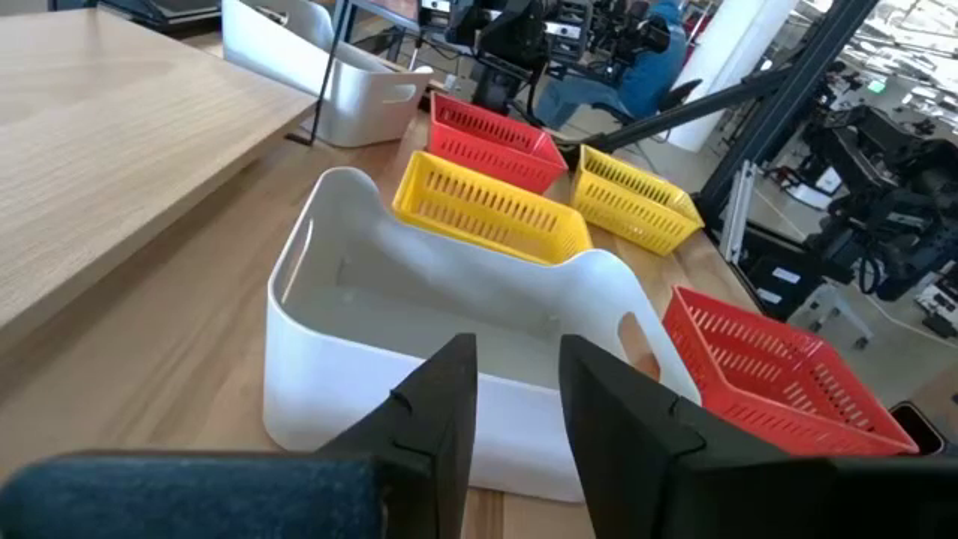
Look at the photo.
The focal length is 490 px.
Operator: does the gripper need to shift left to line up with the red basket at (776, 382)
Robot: no
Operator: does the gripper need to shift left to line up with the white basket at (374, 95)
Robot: yes
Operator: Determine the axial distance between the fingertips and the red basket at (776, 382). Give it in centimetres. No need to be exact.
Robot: 26 centimetres
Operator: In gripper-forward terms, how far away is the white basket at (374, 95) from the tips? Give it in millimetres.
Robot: 408 millimetres
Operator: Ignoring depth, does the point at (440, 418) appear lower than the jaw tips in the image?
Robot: yes
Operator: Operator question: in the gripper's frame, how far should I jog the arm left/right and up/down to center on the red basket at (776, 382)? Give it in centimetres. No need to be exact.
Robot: right by 24 centimetres, down by 17 centimetres
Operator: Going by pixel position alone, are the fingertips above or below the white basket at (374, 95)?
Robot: below
